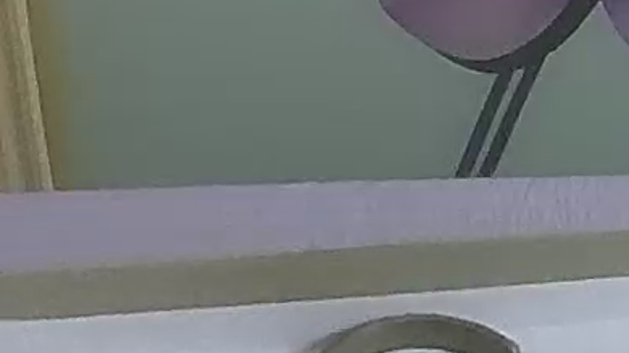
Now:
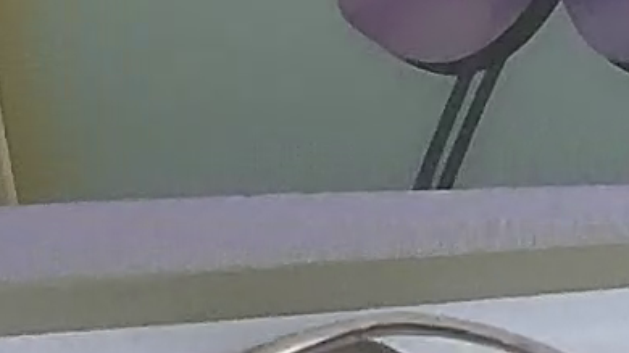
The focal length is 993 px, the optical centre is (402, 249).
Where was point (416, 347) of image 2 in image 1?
[507, 326]
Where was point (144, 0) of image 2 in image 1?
out of view
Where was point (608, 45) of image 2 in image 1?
out of view
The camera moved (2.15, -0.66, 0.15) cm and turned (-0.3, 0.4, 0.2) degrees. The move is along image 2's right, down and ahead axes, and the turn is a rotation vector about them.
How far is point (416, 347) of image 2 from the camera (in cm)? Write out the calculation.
Match in image 1: (507, 326)
Lens distortion: small
Without the rotation = (507, 326) rotated by (0.3, -0.4, -0.2) degrees = (500, 320)
Shift in x = 500 - 416 = 84 px
Pixels from centre = 500 - 402 = 98 px
Depth = (focal length * move right - pixels from centre * move ahead) / shift = (993 * 2.15 - 98 * 0.15) / 84 = (2134.95 - 14.7) / 84 = 2120.25 / 84 = 25.2 cm
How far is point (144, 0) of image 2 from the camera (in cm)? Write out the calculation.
Match in image 1: out of view, so can't triangulate
Depth ≈ 60.7 cm
